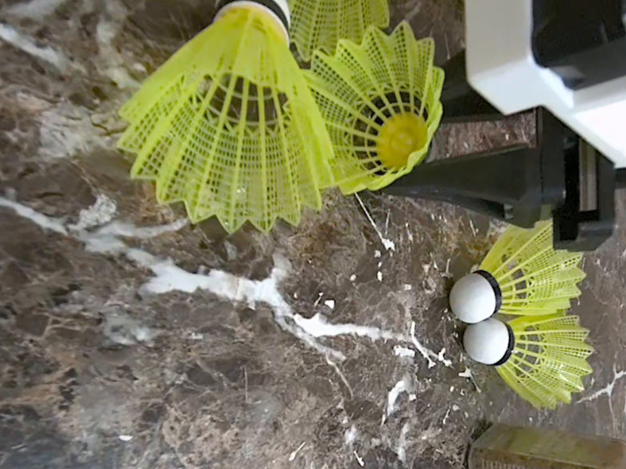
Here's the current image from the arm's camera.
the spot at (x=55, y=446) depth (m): 0.16
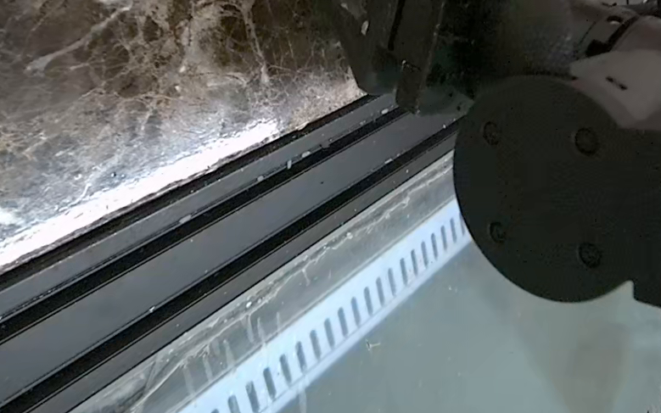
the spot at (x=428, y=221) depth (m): 0.39
